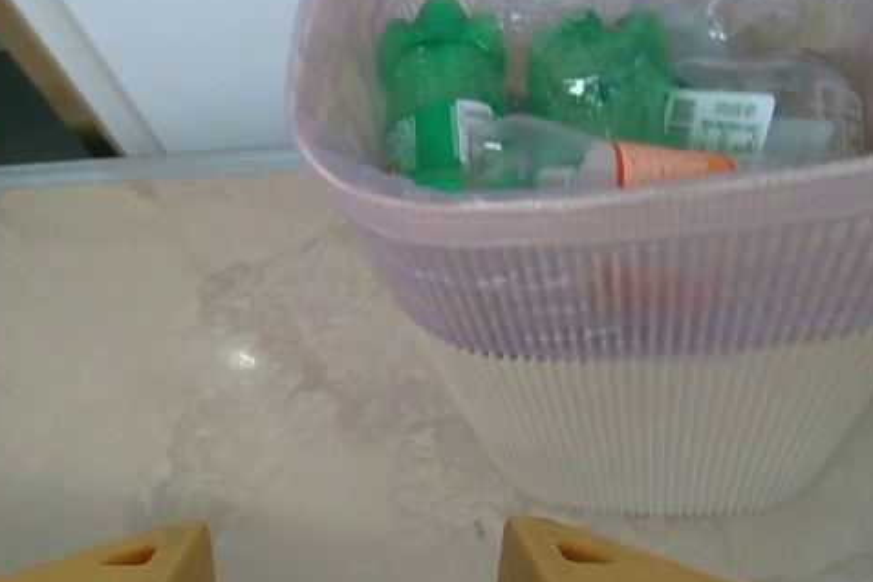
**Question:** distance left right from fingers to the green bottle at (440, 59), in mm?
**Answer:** 36 to the right

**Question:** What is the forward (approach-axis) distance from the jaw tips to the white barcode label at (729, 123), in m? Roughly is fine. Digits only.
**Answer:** 0.22

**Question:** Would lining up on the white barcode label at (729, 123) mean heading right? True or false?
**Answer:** True

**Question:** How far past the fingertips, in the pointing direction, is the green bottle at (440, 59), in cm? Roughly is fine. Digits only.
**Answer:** 27

